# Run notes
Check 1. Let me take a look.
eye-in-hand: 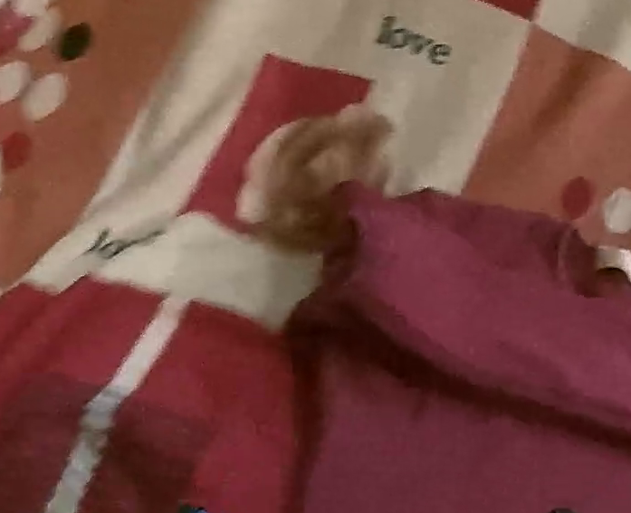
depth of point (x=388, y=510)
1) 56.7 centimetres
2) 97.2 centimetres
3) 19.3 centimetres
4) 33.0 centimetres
3
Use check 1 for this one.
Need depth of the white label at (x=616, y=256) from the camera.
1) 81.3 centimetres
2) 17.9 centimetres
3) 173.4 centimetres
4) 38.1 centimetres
4
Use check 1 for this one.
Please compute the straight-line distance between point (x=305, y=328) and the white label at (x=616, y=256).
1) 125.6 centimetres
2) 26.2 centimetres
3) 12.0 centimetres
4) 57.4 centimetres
2
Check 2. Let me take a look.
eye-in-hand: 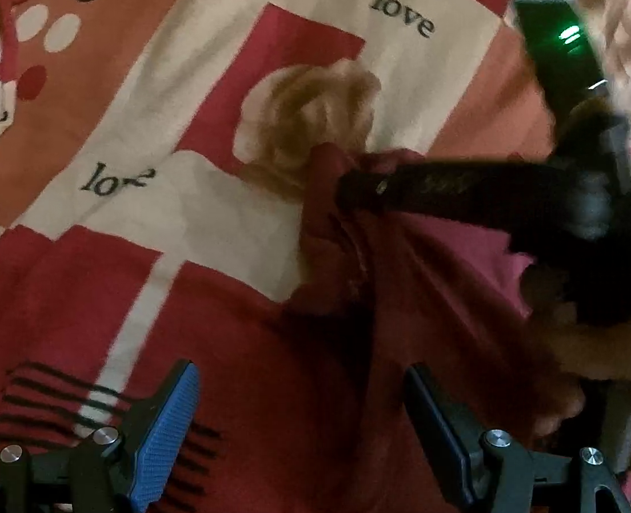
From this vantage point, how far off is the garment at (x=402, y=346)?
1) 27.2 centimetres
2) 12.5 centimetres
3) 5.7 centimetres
2
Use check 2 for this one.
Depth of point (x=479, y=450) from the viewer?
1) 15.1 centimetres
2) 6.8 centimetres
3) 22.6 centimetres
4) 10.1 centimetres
2
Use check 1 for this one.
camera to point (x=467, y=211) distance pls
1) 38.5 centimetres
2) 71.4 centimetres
1
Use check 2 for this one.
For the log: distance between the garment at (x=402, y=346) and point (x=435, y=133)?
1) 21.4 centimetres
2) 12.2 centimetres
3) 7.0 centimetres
1
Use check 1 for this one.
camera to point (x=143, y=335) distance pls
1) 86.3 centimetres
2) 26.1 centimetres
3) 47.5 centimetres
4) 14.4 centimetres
2
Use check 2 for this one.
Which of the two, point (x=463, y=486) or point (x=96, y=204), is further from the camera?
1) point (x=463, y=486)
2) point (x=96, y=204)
2
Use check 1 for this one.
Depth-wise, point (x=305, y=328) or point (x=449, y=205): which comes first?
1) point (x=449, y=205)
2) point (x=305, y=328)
2
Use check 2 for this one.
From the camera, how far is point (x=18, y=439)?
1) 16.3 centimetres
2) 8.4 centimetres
2
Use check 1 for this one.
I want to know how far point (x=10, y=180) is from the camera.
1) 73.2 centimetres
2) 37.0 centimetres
2
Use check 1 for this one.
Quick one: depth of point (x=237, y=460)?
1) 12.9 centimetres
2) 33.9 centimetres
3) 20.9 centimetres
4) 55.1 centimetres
3
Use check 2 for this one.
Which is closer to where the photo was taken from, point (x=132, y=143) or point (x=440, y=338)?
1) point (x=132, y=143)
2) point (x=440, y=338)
2
